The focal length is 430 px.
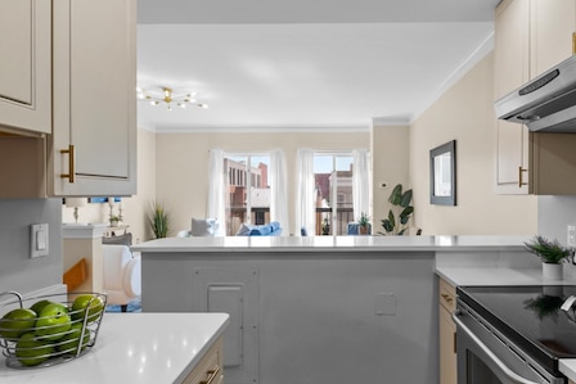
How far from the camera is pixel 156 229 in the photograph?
8012 mm

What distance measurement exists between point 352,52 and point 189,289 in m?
2.61

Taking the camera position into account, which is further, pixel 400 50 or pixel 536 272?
pixel 400 50

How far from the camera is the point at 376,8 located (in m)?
2.31

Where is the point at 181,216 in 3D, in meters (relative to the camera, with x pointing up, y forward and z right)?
(-0.46, 8.35, -1.97)

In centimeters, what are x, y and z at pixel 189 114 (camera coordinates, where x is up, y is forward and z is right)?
(124, 718, -157)

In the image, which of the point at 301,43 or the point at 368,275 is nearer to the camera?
the point at 368,275

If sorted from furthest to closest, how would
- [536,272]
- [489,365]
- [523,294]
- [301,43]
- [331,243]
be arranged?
[301,43] > [331,243] > [536,272] > [523,294] > [489,365]

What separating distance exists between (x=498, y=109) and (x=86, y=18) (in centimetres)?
156

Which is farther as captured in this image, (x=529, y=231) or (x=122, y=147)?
(x=529, y=231)

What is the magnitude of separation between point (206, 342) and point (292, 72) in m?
3.80

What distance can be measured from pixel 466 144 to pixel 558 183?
2.39 meters

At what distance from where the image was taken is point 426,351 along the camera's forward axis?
7.81ft

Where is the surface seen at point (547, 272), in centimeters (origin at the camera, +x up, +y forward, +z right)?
(-39, 198, 124)

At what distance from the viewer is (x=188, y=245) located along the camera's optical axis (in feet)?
8.18

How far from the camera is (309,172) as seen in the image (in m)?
8.27

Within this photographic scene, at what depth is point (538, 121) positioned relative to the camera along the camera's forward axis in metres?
1.76

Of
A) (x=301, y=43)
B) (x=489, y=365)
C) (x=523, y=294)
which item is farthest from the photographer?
(x=301, y=43)

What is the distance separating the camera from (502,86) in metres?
2.17

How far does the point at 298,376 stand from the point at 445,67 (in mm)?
3330

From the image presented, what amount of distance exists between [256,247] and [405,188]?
5.29 m

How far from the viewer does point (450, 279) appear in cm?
203

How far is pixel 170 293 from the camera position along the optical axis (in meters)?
2.50
